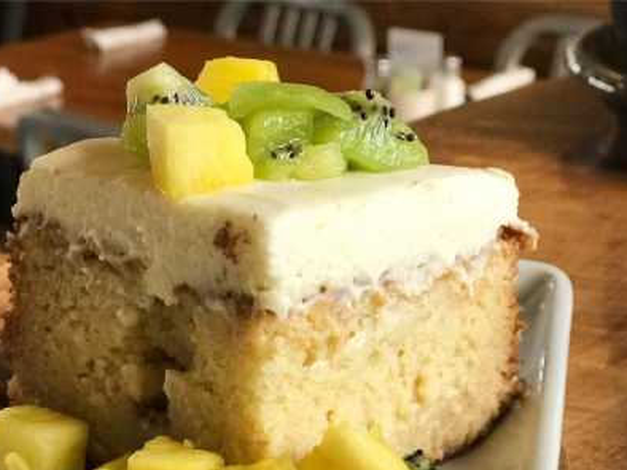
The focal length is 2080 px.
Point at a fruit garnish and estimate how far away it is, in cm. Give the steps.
Location: (264, 123)
Edges: (124, 123), (424, 145)
Apparent span = sqrt((424 - 124)**2 + (145 - 123)**2) = 301 px
Real span ~ 5.8 cm
Depth = focal length * real span / apparent span = 2080 * 5.8 / 301 = 40.1 cm
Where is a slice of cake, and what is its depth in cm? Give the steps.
Location: (266, 287)
Edges: (13, 278), (514, 297)
Apparent span = sqrt((514 - 13)**2 + (297 - 278)**2) = 501 px
Real span ~ 9.8 cm
Depth = focal length * real span / apparent span = 2080 * 9.8 / 501 = 40.7 cm
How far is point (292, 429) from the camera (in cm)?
39.9
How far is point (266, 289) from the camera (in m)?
0.38
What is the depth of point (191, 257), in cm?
39.0
